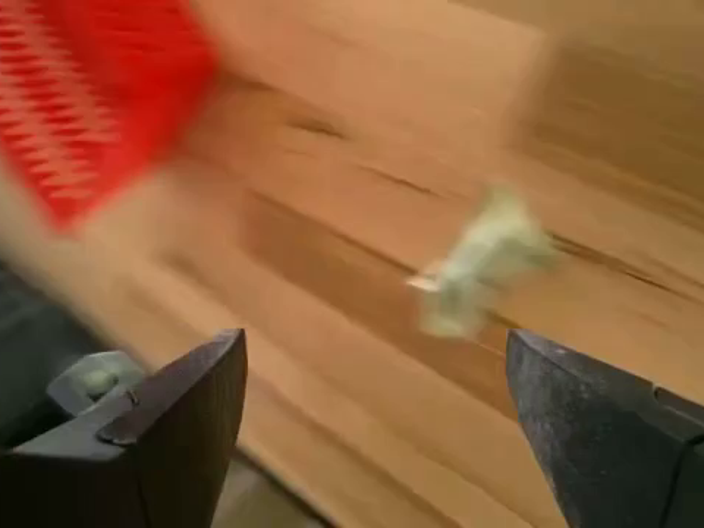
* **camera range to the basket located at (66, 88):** 0.233 m
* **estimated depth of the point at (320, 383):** 0.261 m
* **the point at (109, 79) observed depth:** 0.229 m
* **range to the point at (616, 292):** 0.149 m
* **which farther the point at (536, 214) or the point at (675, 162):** The point at (536, 214)
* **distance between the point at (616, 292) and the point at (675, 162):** 0.043 m
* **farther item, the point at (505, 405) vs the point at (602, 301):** The point at (505, 405)
